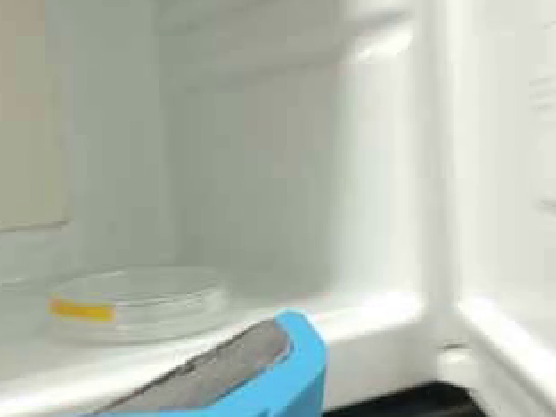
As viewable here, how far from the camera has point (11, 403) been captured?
288 mm

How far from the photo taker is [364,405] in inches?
15.15

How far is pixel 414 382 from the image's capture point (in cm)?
38.9

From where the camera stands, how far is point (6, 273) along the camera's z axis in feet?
1.747
